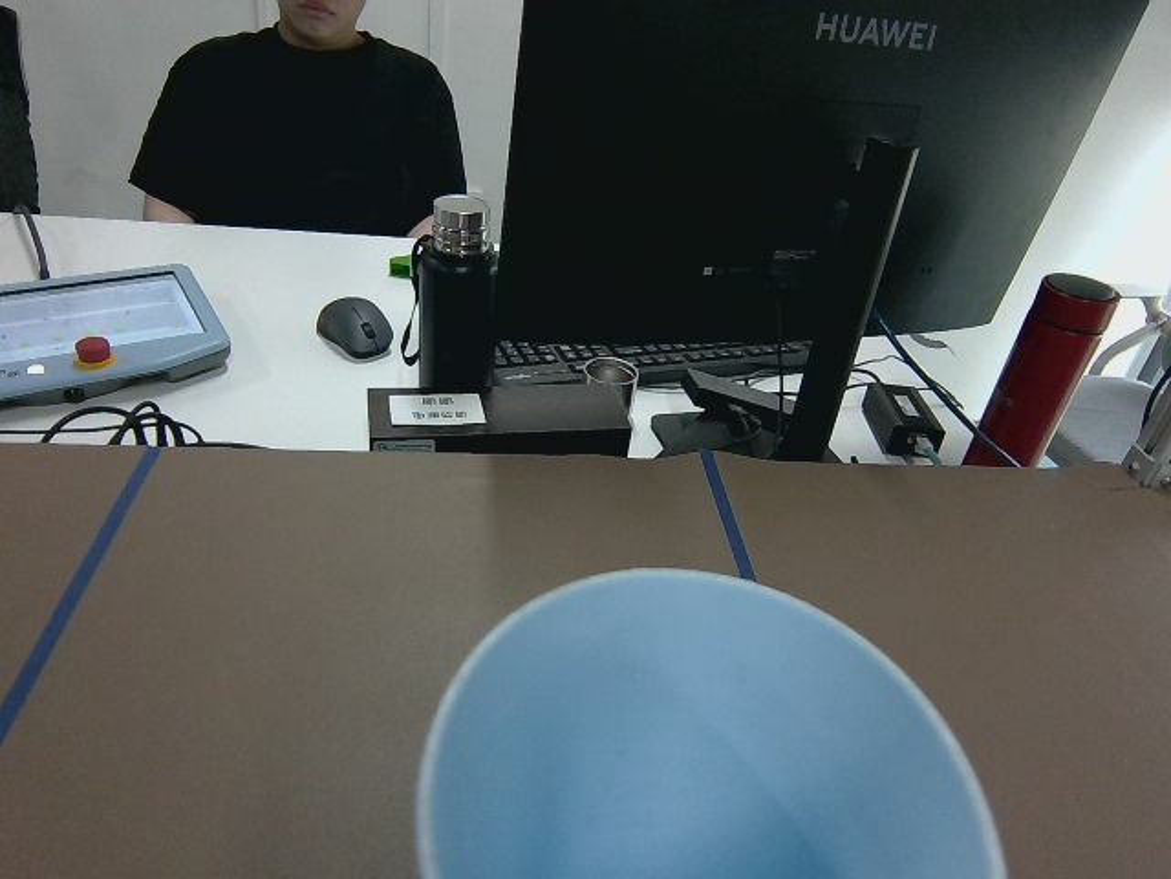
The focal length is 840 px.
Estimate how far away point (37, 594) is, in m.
0.455
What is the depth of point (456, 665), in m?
0.449
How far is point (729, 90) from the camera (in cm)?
61.7
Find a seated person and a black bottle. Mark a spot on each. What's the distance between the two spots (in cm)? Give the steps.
Seated person: at (302, 119), depth: about 136.7 cm
Black bottle: at (454, 295), depth: about 70.7 cm
Gap across the image: about 52.7 cm
Depth gap = 136.7 - 70.7 = 66.0 cm
Total distance = sqrt(gap across the image^2 + depth gap^2) = sqrt(52.7^2 + 66.0^2) = 84.5 cm
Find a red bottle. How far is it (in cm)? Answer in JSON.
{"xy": [1042, 376], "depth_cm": 73.4}
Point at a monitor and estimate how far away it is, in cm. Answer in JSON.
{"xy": [805, 165], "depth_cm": 66.5}
